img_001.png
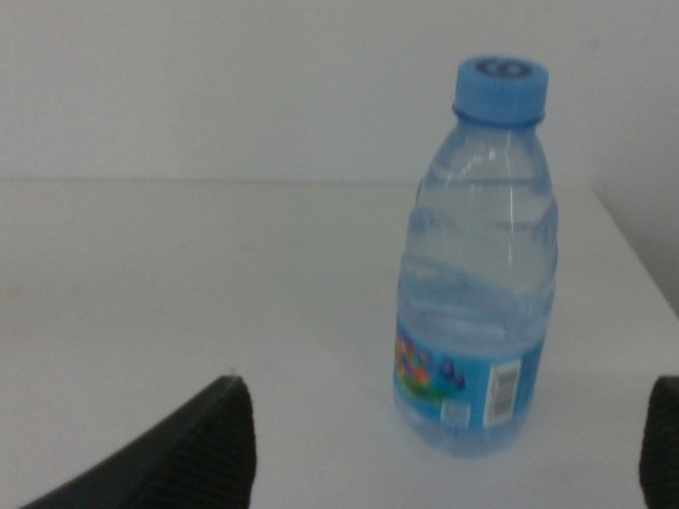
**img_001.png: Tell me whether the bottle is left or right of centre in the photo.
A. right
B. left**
A

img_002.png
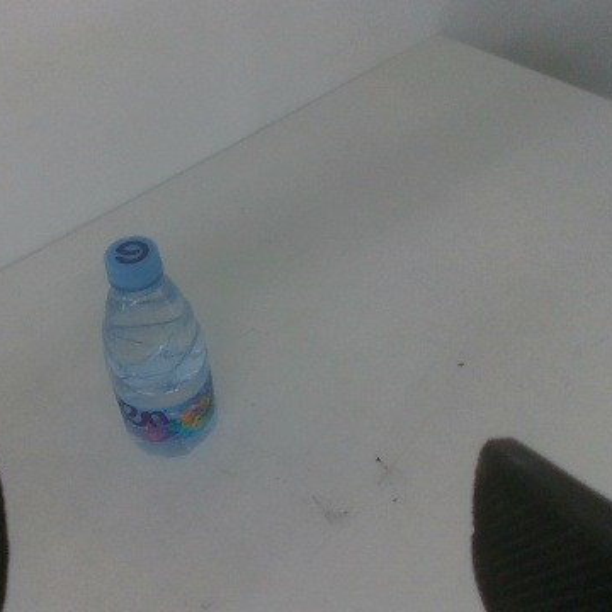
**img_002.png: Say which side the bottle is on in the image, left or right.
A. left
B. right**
A

